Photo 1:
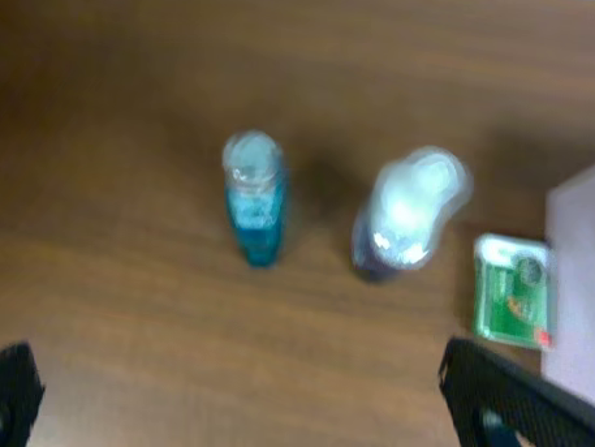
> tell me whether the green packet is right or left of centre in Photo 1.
Right.
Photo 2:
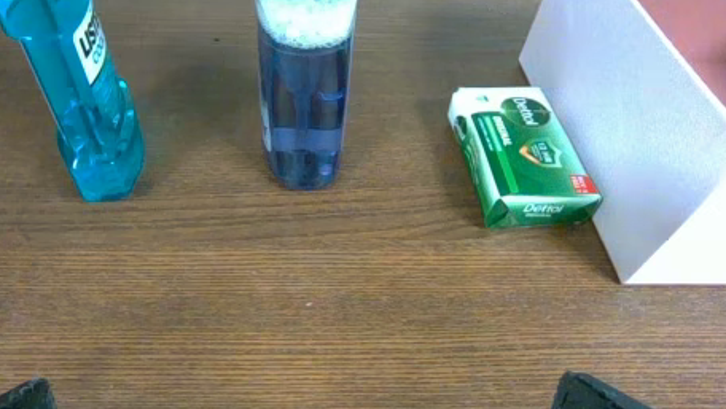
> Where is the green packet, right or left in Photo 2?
Right.
